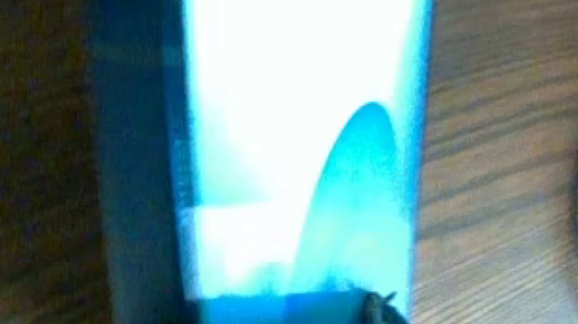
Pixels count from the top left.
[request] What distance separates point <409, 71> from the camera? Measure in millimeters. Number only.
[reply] 98
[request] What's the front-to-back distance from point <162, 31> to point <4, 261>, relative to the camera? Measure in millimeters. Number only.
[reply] 23
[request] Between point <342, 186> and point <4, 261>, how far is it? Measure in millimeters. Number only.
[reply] 47
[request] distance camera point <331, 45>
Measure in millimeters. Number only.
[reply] 78
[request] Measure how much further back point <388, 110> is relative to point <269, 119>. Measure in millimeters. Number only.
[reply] 24
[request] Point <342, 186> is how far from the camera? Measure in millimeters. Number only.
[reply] 88
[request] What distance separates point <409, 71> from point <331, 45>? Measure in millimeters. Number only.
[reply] 24
